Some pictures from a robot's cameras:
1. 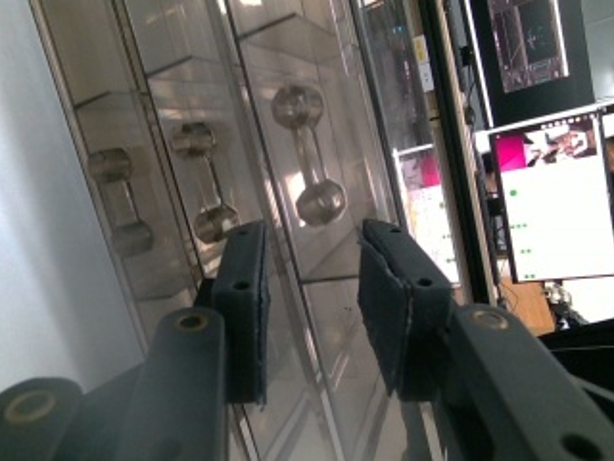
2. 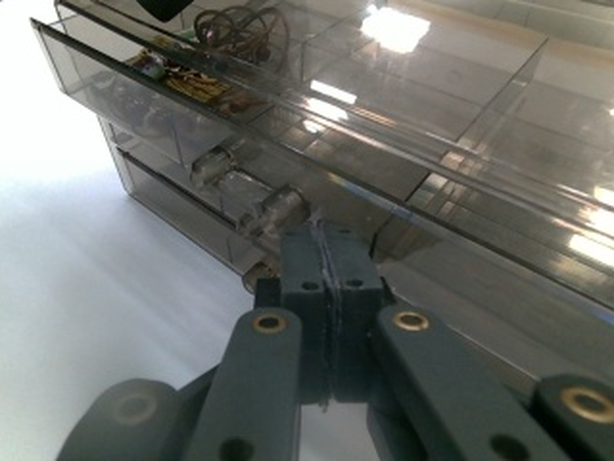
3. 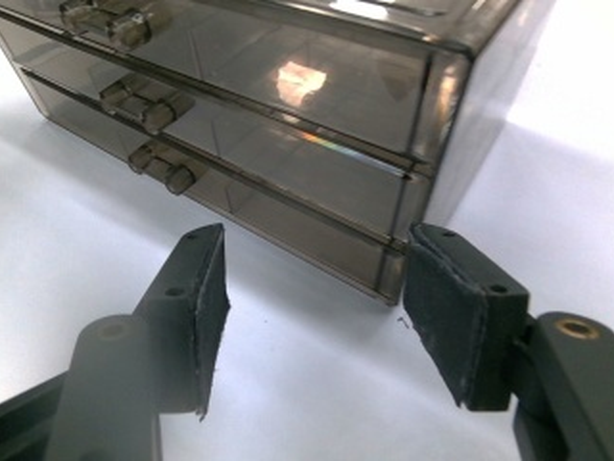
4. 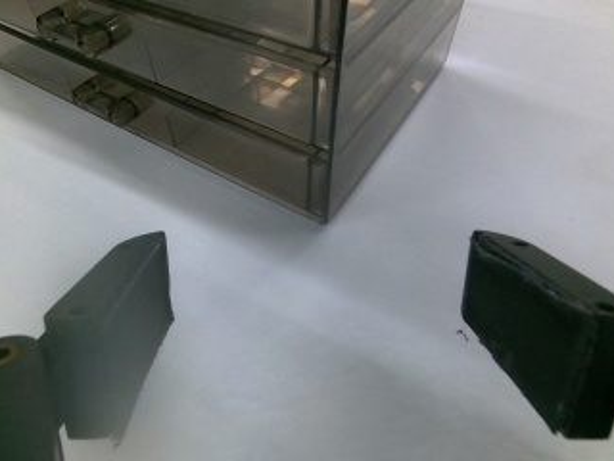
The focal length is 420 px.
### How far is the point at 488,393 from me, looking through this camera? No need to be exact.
About 13 cm.

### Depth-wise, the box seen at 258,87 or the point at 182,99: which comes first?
The box seen at 258,87.

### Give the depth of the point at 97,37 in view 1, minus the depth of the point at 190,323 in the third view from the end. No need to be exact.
-5 cm.

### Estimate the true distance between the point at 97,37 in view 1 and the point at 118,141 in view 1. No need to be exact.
About 3 cm.

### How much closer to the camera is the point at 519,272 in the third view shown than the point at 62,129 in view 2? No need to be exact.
9 cm.

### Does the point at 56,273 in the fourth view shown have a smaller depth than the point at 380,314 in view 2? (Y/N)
N.

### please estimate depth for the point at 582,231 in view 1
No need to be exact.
About 156 cm.

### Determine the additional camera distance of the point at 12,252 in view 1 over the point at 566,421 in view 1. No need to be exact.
About 7 cm.

